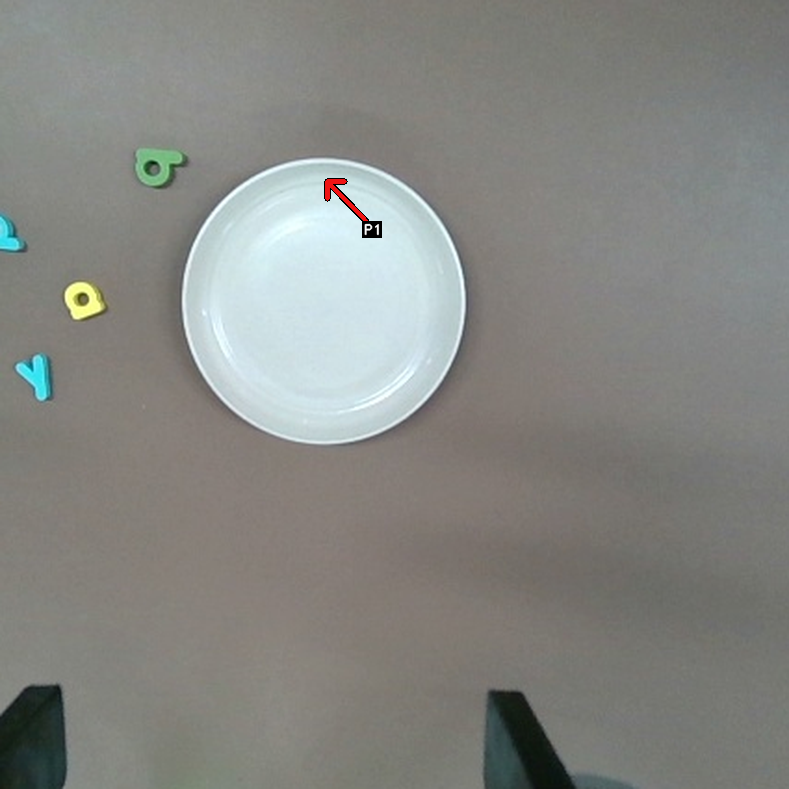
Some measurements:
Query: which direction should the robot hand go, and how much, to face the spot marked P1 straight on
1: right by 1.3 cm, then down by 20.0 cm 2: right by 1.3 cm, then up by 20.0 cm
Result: 2
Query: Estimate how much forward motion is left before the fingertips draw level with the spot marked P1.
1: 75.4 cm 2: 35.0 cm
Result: 2
